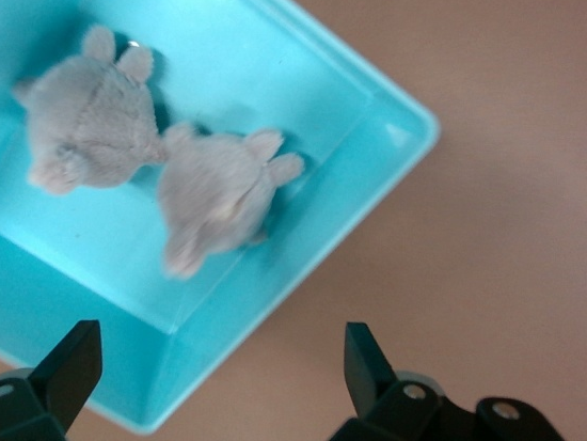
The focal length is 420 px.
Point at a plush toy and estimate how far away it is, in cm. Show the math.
Pixel: (92, 130)
Endpoints: (80, 55), (100, 187)
Size in pixels = √((100 − 80)² + (187 − 55)²) = 134 px
True size ≈ 9.1 cm
Depth = focal length × true size / size in pixels = 420 × 9.1 / 134 = 28.5 cm
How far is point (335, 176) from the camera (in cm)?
30.8
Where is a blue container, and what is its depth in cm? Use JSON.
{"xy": [9, 262], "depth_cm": 36.6}
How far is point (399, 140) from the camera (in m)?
0.257
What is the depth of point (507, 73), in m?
0.304
